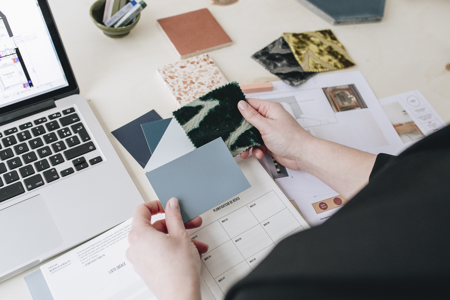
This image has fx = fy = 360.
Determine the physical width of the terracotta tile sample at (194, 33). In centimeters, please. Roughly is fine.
roughly 7cm
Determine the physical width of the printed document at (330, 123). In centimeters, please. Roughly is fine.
roughly 21cm
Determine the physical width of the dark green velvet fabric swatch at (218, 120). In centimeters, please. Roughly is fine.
roughly 9cm
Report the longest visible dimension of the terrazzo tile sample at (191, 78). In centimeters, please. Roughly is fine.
roughly 8cm
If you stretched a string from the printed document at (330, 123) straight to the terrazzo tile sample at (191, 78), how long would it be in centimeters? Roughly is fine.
roughly 20cm
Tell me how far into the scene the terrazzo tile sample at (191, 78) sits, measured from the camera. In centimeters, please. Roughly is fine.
roughly 48cm
